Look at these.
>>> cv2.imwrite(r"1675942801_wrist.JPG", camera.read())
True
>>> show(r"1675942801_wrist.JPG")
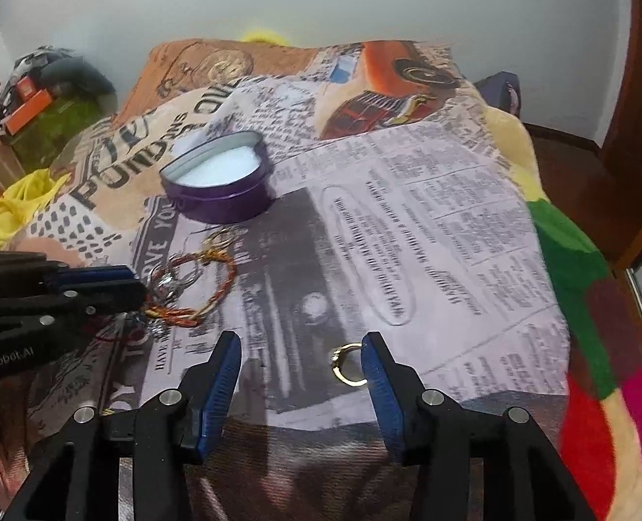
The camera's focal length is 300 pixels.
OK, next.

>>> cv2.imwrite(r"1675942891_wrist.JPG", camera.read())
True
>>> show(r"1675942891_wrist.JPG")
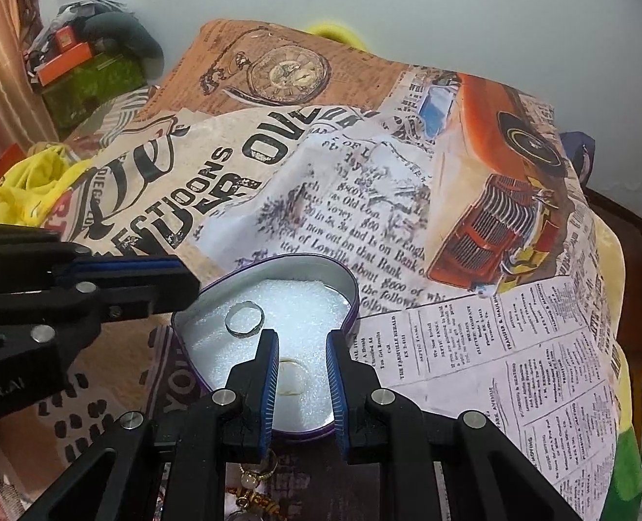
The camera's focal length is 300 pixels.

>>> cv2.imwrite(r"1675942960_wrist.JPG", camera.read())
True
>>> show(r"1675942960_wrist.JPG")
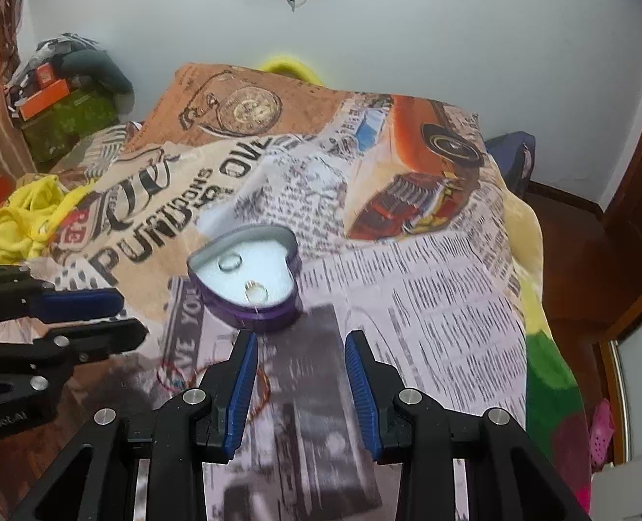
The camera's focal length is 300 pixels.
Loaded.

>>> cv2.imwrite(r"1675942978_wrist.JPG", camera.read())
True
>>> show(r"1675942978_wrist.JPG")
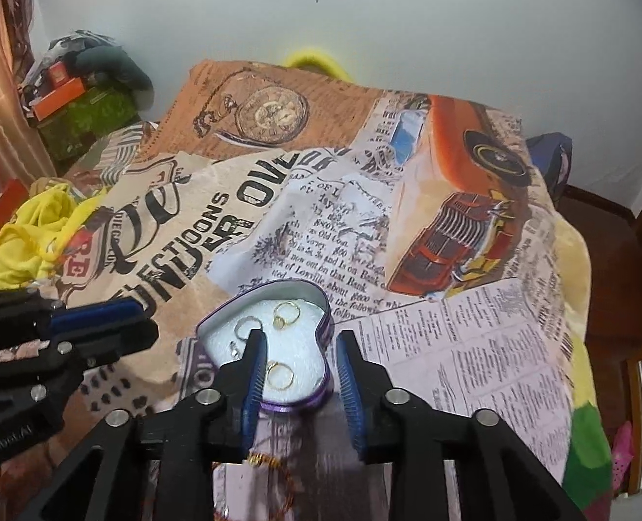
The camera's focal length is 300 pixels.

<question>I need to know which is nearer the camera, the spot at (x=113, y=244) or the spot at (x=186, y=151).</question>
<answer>the spot at (x=113, y=244)</answer>
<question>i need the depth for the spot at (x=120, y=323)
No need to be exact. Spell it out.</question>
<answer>eleven centimetres</answer>
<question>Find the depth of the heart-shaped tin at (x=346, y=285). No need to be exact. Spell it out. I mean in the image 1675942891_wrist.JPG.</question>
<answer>sixteen centimetres</answer>
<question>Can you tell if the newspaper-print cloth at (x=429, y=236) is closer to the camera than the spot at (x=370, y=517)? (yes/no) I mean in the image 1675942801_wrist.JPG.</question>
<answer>no</answer>
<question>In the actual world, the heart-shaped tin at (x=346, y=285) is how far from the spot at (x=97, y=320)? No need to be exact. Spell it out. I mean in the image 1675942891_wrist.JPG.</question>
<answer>twelve centimetres</answer>
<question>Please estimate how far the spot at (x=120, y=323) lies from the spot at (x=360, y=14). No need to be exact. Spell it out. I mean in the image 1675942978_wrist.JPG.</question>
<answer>one hundred thirty-three centimetres</answer>
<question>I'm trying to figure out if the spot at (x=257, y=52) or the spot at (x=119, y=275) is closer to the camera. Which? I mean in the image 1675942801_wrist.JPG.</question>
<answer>the spot at (x=119, y=275)</answer>
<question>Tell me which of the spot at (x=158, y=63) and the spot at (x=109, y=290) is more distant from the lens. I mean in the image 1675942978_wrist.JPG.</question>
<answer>the spot at (x=158, y=63)</answer>
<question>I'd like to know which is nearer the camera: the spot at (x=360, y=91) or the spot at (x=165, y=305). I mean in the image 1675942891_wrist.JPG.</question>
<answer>the spot at (x=165, y=305)</answer>
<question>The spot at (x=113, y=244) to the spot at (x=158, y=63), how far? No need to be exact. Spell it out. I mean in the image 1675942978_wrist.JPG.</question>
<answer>one hundred forty-five centimetres</answer>
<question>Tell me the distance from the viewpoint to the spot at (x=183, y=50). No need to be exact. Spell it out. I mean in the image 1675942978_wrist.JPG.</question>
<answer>one hundred ten centimetres</answer>
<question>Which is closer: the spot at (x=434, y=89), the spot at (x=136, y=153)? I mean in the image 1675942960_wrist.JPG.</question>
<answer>the spot at (x=136, y=153)</answer>
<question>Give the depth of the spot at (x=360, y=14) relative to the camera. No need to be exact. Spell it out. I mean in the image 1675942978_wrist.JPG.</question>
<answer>ninety-one centimetres</answer>
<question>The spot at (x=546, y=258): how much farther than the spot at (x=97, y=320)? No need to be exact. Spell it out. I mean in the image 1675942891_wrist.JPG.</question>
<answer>fourteen centimetres</answer>
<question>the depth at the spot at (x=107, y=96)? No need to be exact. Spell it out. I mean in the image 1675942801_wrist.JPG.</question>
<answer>one hundred twenty-three centimetres</answer>
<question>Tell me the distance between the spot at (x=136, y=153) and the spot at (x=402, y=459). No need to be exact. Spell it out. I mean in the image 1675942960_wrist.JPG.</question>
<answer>sixty-six centimetres</answer>
